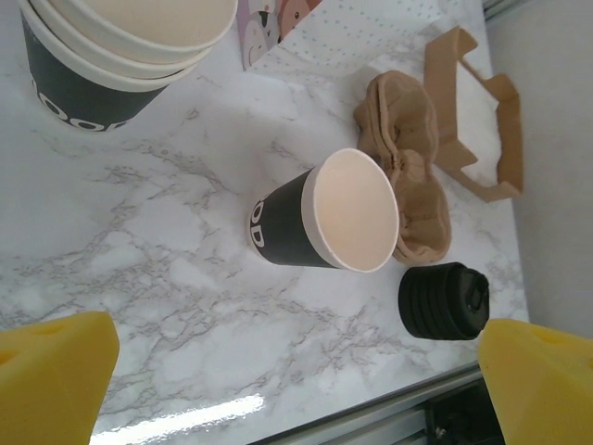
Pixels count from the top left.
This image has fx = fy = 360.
Operator: Should you shift left or right to be lined up with the cup at (332, 217)? Reply in plain English.
Robot: It's right for the cup at (332, 217).
Operator: After a 0.34 meters push forward along its pointing axis, is the end effector still shy of the cup at (332, 217)? Reply YES or NO.
Robot: NO.
